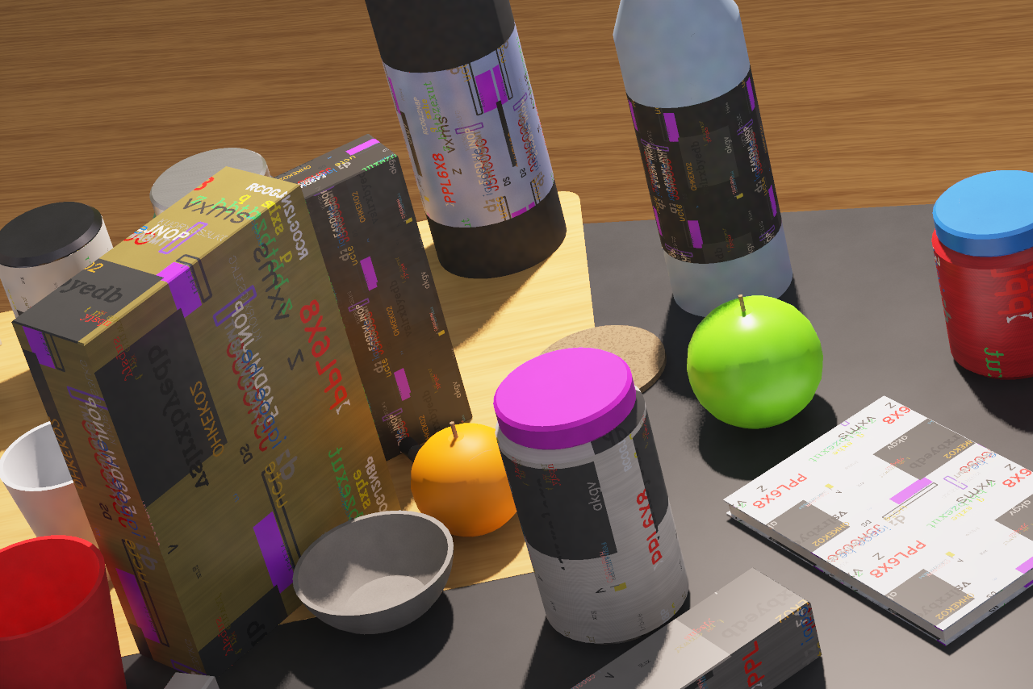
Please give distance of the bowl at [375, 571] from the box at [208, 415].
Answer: About 0.15m
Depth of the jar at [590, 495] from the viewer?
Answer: About 1.42m
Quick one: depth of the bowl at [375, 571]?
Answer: About 1.57m
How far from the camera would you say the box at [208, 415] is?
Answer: About 1.48m
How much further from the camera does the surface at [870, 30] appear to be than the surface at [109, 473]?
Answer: About 2.06m
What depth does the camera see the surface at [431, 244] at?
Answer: About 1.87m
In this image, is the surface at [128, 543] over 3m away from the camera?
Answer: No
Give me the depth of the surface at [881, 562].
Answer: About 1.47m
